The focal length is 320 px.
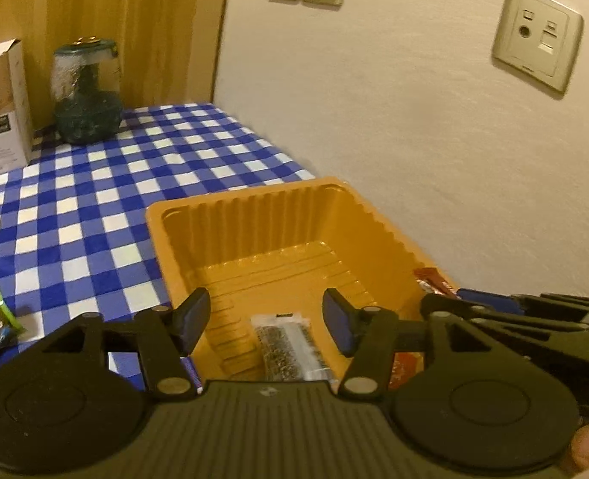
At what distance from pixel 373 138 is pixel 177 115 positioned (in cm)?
38.5

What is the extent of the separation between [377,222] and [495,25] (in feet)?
0.787

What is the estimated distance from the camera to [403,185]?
14.34 inches

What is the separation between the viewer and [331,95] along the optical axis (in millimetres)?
405

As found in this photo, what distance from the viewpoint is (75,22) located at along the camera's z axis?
344mm

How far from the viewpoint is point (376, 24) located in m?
0.311

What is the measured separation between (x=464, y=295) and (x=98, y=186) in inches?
16.15

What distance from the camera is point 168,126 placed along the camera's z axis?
50.8 cm

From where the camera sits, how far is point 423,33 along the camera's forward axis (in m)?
0.274

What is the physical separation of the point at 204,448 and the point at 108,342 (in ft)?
0.178

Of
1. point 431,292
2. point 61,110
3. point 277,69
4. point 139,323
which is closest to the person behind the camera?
point 139,323

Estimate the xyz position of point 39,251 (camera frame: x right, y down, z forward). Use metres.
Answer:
(-0.260, 0.017, 0.250)

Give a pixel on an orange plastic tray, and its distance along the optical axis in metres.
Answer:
(241, 207), 0.287 metres

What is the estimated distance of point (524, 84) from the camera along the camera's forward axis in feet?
0.706

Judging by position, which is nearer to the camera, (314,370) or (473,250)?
(314,370)

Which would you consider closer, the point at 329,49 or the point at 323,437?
the point at 323,437

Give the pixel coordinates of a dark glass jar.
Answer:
(86,96)

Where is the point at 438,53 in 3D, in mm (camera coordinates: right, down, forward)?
(158, -192, 272)

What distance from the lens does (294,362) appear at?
20.4 centimetres
